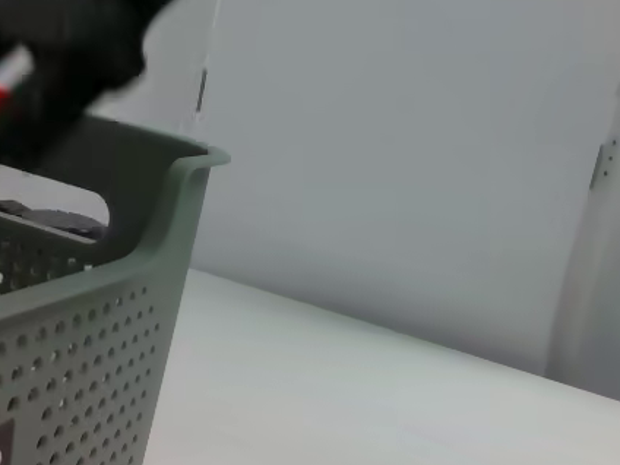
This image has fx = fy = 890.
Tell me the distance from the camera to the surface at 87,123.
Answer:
I'd say 16.9in.
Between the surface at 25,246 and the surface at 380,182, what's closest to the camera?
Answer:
The closer one is the surface at 25,246.
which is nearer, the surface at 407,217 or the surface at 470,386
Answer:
Closer: the surface at 470,386
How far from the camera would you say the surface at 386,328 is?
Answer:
Its depth is about 34.6in.
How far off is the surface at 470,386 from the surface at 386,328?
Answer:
About 6.1in, straight-line.
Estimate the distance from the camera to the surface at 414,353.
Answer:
It's 31.3in away.
